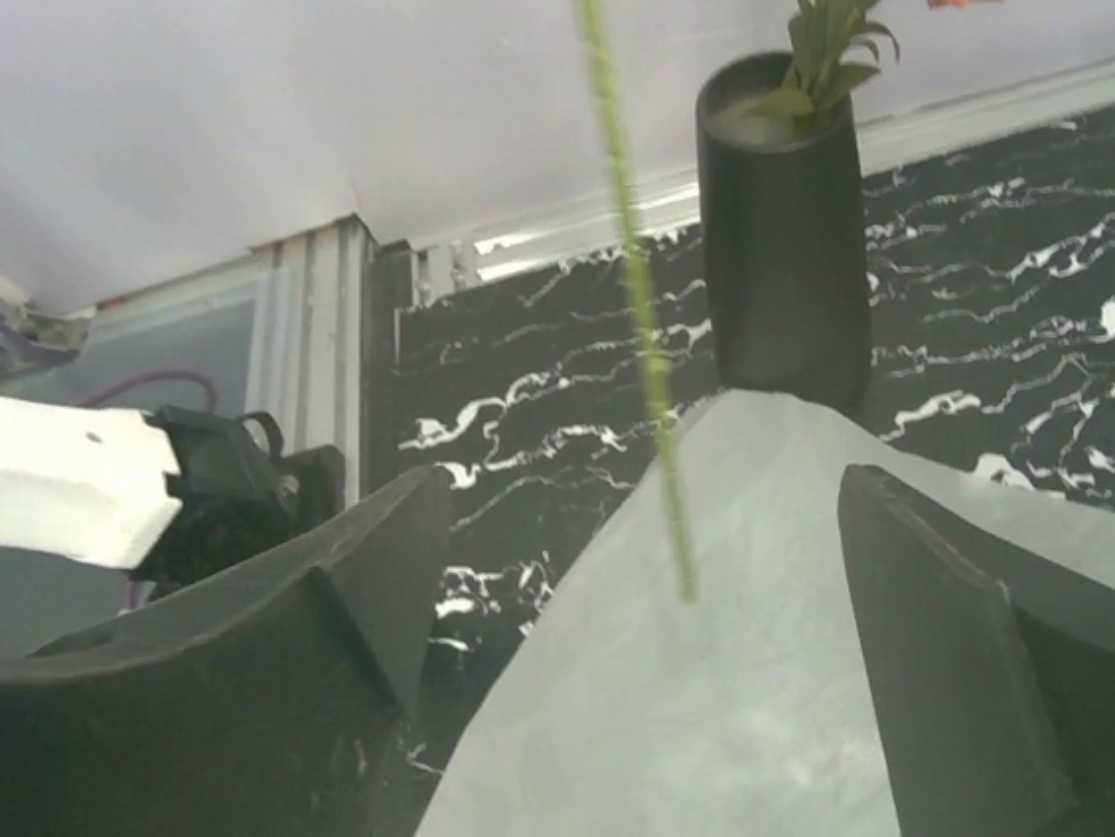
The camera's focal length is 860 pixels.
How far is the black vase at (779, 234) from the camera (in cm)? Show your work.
Real size ~ 8.0 cm
Edges: (704, 240), (864, 229)
Size in pixels = sqrt((864 - 704)**2 + (240 - 229)**2) = 160 px
Distance from the camera = focal length * real size / size in pixels = 860 * 8.0 / 160 = 43.0 cm
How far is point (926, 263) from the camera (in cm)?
58.5
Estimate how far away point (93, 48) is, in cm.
56.2
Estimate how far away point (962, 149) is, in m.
0.640
